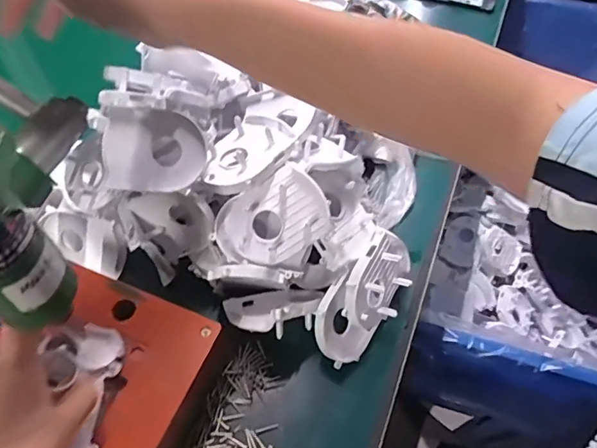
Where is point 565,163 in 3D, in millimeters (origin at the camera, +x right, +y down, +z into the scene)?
(145, -33, 264)

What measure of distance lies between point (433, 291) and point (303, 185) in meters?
0.44

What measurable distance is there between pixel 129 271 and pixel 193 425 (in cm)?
15.4

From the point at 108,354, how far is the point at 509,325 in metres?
0.60

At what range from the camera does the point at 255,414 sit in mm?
398

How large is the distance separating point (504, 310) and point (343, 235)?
46.5 cm

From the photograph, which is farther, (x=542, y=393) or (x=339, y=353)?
(x=542, y=393)

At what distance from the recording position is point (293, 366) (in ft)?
1.38

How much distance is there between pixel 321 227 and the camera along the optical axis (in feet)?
1.29

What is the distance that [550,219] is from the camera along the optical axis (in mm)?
272

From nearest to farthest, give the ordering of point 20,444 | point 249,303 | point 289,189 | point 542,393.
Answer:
point 20,444, point 289,189, point 249,303, point 542,393

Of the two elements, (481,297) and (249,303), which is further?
(481,297)

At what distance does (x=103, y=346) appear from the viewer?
34.9 cm

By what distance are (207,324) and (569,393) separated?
1.578 feet

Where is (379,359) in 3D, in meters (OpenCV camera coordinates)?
(0.072, 0.119, 0.430)

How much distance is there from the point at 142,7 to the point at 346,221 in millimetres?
241

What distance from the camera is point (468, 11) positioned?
72.7cm

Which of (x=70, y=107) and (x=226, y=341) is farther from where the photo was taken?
(x=226, y=341)

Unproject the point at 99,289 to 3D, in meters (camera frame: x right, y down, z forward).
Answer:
(-0.157, 0.052, 0.383)

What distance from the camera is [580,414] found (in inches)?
23.61

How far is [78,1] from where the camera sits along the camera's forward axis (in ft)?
0.78

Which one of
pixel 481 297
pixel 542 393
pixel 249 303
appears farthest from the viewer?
pixel 481 297

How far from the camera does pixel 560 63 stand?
975 millimetres
